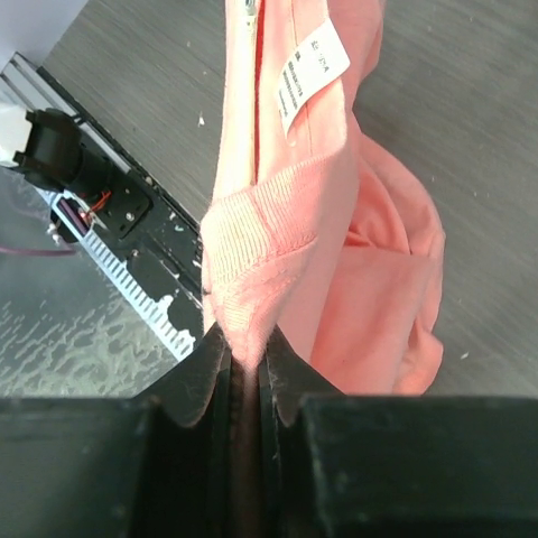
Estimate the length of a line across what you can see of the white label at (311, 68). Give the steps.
Physical span ~ 2.9 cm
Edges: (278, 105), (339, 39)
Span in pixels = sqrt((339 - 278)**2 + (105 - 39)**2) = 90 px
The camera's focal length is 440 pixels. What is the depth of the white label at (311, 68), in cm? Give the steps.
Depth = focal length * physical span / span in pixels = 440 * 2.9 / 90 = 14.2 cm
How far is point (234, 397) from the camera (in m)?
0.100
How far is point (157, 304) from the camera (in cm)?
56.3
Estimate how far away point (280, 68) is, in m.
0.162
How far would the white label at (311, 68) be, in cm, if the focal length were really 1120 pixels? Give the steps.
Depth = focal length * physical span / span in pixels = 1120 * 2.9 / 90 = 36.1 cm
